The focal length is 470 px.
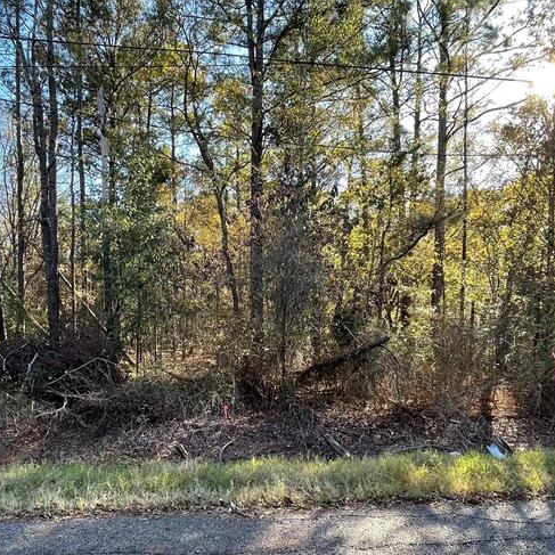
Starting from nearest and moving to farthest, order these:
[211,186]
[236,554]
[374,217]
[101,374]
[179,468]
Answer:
[236,554]
[179,468]
[101,374]
[374,217]
[211,186]

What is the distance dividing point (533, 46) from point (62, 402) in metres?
10.0

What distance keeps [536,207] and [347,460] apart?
17.1 ft

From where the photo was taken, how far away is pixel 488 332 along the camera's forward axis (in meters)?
7.30

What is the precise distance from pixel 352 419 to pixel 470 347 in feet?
6.77

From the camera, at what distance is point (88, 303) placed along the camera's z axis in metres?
9.38

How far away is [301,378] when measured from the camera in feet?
23.9

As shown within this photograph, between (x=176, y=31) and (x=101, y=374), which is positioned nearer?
(x=101, y=374)

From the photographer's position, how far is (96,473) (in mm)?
4000

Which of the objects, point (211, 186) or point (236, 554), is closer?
point (236, 554)

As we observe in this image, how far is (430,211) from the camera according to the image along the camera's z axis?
9.54 meters

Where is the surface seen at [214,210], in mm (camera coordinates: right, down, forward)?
(-1463, -1506, 10903)

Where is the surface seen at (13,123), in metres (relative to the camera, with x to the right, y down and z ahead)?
(-7.74, -4.45, 13.65)

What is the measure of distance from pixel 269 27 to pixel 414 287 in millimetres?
6239

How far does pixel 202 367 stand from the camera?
723 cm

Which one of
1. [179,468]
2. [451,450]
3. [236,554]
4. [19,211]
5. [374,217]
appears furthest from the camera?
[19,211]

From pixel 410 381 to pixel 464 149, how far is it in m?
6.66

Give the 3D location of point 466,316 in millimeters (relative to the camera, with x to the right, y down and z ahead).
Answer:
(2926, 635, 7548)

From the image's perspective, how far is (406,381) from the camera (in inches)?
279

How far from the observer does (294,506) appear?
3.32m

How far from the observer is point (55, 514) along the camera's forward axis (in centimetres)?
305

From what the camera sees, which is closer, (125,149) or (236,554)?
(236,554)

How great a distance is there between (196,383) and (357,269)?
3.35 meters
